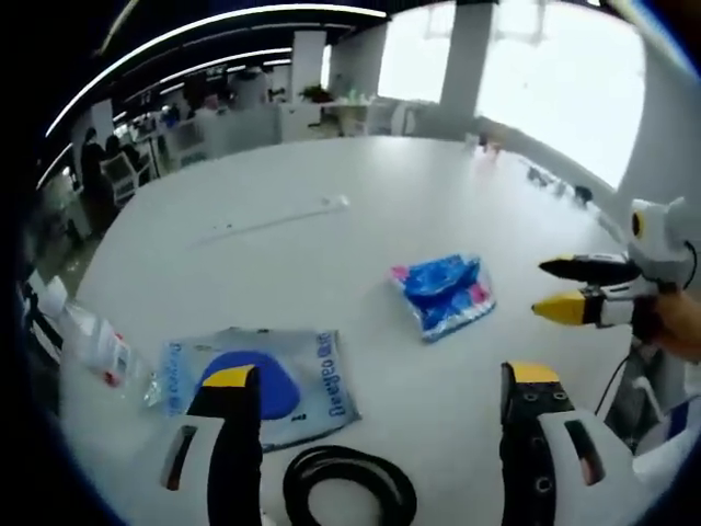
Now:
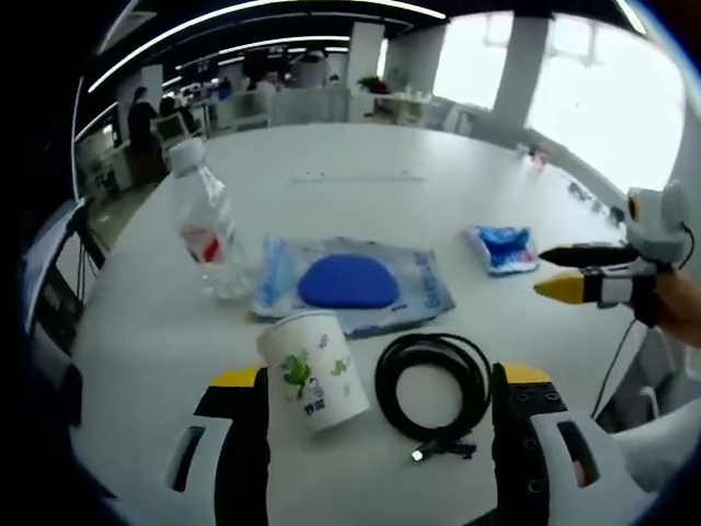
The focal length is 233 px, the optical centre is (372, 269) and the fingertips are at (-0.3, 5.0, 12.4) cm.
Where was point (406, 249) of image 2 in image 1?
[307, 332]
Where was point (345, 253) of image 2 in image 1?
[237, 350]
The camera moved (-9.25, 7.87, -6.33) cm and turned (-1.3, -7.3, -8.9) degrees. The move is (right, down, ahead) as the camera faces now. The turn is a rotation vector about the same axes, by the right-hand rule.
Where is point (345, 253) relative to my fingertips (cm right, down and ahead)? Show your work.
Same point in image 1: (237, 350)
Lens distortion: too large to triangulate
Depth ≈ 28.9 cm
Right of the camera = (x − centre x) × depth / focal length = (345 − 372) × 28.9 / 233 = -3.3 cm
Down from the camera = (y − centre y) × depth / focal length = (253 − 269) × 28.9 / 233 = -2.0 cm
Offset = (right, down, depth) − fingertips = (-3.3, -2.0, 28.9) − (-0.3, 5.0, 12.4) = (-3.0, -7.0, 16.5) cm
Between the fingers? no
